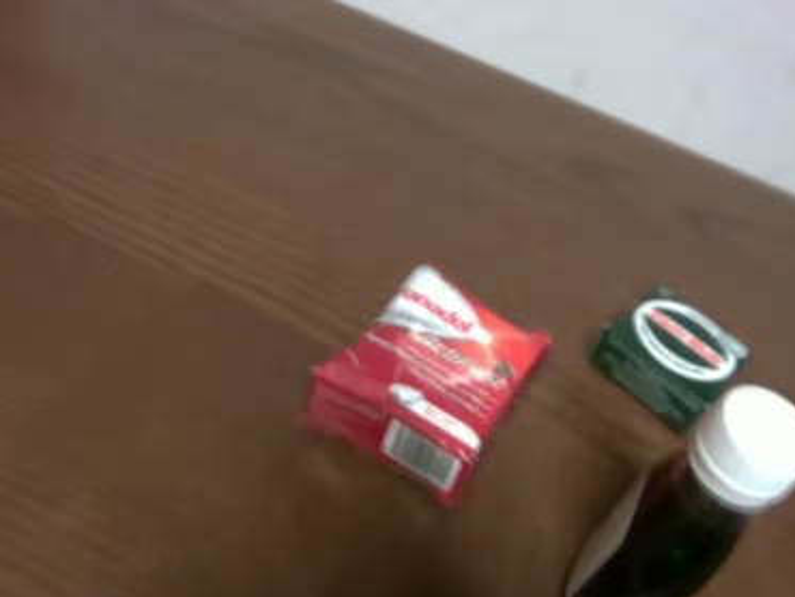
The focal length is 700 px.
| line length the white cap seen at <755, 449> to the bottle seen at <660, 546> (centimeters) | 4.5 |
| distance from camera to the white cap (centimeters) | 18.8 |
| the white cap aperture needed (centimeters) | 3.5 |
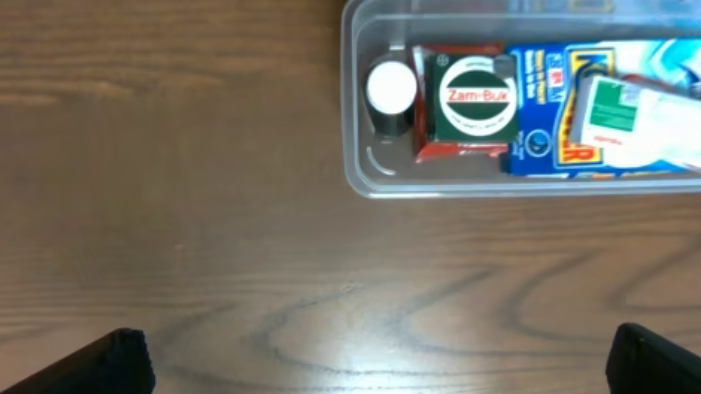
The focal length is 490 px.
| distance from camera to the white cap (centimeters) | 28.7 |
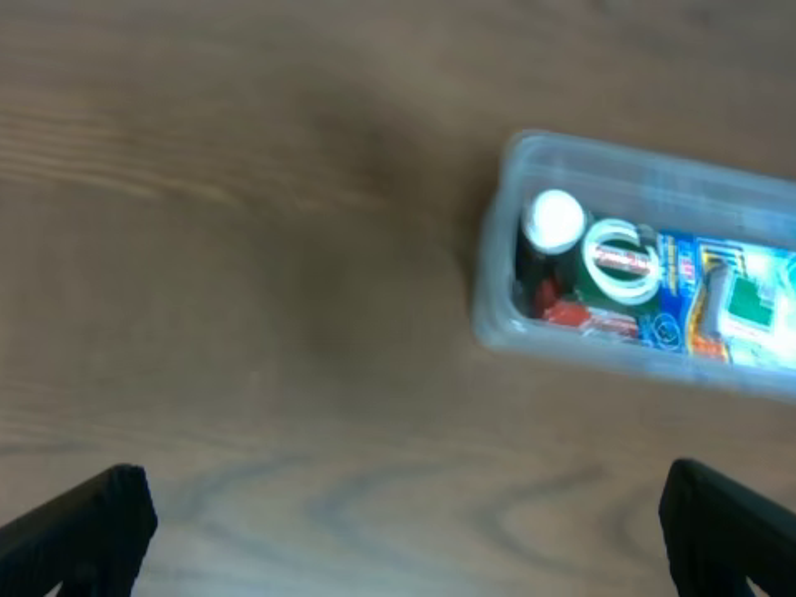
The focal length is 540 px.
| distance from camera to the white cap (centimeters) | 31.2 |
